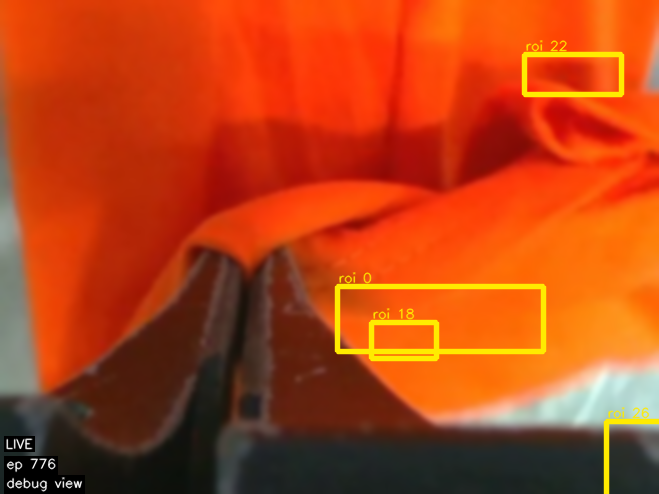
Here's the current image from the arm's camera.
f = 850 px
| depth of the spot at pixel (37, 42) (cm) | 16.6 |
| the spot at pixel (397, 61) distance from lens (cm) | 21.3 |
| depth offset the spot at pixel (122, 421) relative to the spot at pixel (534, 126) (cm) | -11.8 |
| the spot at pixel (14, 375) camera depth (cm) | 20.3 |
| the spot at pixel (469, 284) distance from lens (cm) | 19.4 |
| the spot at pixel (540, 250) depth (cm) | 19.9 |
